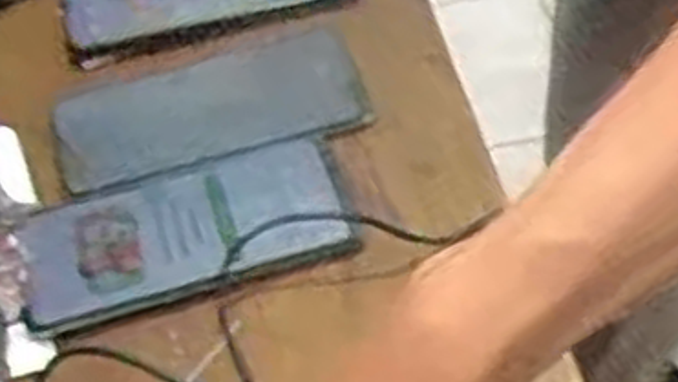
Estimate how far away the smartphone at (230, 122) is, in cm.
70.0
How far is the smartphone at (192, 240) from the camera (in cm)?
63.2
